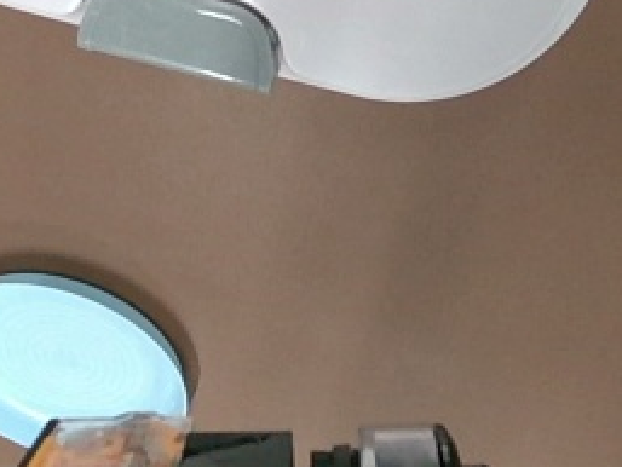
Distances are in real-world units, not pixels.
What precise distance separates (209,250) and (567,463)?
0.298 metres

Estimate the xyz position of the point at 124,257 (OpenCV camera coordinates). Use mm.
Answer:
(-119, 15, 602)

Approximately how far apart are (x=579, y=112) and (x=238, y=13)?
24.7cm

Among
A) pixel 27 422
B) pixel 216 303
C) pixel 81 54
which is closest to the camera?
pixel 81 54

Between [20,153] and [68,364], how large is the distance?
0.607 ft

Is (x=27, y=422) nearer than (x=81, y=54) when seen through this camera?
No

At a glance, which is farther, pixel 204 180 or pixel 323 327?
pixel 323 327

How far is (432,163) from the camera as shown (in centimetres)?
51.3

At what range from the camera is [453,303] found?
1.912ft

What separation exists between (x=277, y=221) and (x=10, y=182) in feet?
0.545

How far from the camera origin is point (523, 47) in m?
0.287

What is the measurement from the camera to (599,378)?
60.8 centimetres

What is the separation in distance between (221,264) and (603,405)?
0.877 feet

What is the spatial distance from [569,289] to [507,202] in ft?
0.251

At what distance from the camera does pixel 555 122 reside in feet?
1.587

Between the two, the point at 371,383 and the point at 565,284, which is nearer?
the point at 565,284

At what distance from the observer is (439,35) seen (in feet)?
0.942

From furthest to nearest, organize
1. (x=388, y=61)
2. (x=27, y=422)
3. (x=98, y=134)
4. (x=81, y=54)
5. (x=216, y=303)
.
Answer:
(x=27, y=422), (x=216, y=303), (x=98, y=134), (x=81, y=54), (x=388, y=61)

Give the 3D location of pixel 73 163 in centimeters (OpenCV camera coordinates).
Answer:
(-14.1, -4.2, 55.4)

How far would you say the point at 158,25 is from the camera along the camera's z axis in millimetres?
294

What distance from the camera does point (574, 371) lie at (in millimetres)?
608

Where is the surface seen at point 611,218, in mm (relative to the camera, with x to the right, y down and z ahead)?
(166, -9, 520)

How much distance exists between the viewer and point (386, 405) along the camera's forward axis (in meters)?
0.659
